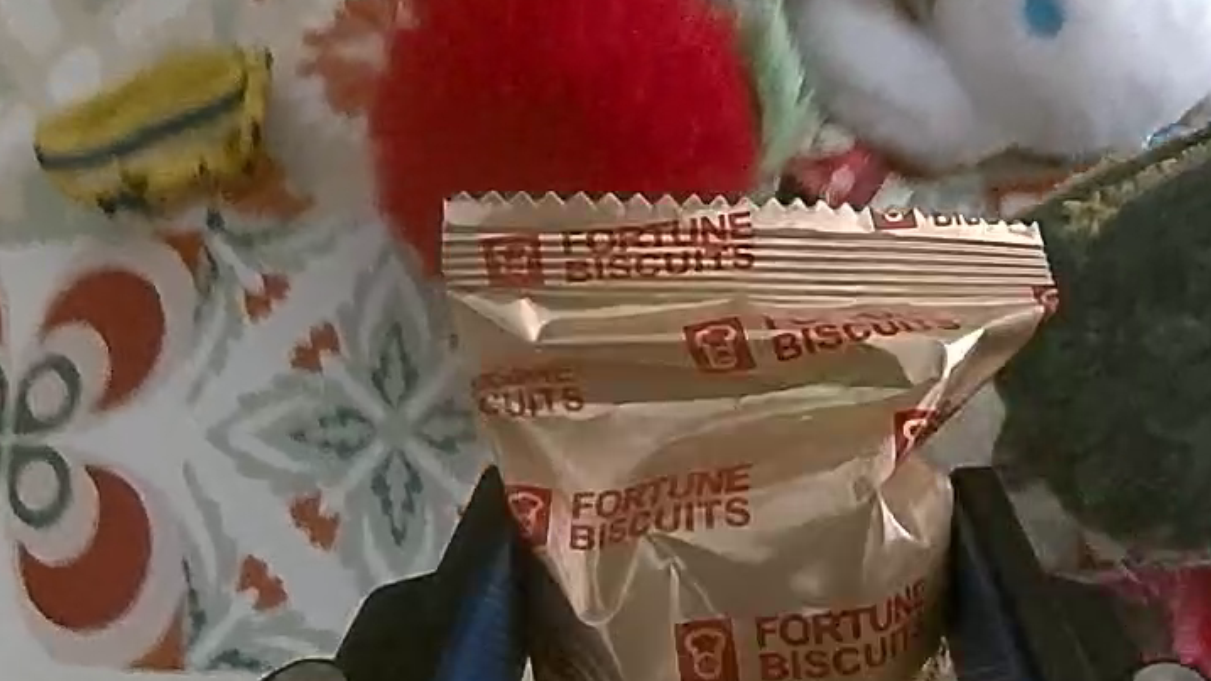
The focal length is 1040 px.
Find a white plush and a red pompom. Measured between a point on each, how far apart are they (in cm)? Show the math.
White plush: at (1069, 14), depth ~ 22.2 cm
Red pompom: at (563, 115), depth ~ 16.8 cm
Gap in the image plane ~ 10.8 cm
Depth gap = 22.2 - 16.8 = 5.4 cm
Straight-line distance = sqrt(gap in the image plane**2 + depth gap**2) = sqrt(10.8**2 + 5.4**2) = 12.1 cm
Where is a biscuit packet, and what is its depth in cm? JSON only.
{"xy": [732, 487], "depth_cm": 10.3}
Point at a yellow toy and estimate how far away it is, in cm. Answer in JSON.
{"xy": [157, 132], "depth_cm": 20.2}
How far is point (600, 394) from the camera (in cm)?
10.5
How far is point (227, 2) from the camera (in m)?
0.25
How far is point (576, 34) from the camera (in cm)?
16.9
